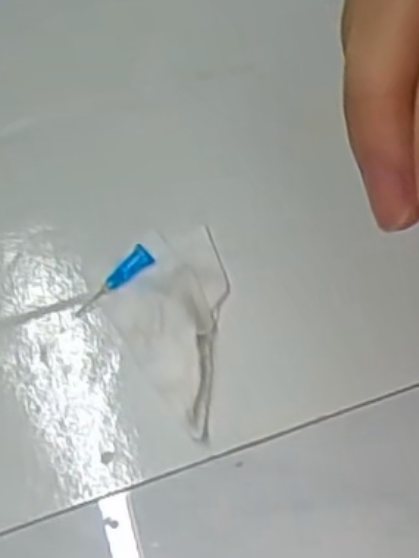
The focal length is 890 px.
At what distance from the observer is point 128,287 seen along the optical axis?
286 mm

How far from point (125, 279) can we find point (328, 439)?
0.269 feet

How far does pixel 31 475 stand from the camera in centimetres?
51.2

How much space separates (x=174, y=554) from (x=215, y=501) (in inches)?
0.75

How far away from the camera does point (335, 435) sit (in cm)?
26.6

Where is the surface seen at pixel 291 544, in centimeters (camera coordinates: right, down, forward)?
(2.4, 7.8, 25.7)

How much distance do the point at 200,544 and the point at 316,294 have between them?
0.139m

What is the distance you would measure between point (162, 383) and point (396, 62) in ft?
0.487

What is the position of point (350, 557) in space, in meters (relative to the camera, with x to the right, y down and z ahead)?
(0.041, 0.081, 0.253)

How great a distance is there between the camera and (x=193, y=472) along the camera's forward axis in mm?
266

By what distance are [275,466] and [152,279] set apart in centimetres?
7.0

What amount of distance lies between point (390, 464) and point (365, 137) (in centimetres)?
13.9

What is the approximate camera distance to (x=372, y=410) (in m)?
0.268

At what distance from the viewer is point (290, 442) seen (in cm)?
26.7

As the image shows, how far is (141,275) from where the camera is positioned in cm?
28.6

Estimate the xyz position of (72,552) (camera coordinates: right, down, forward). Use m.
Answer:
(-0.040, 0.080, 0.261)

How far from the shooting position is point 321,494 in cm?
26.0

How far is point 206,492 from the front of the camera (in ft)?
0.865
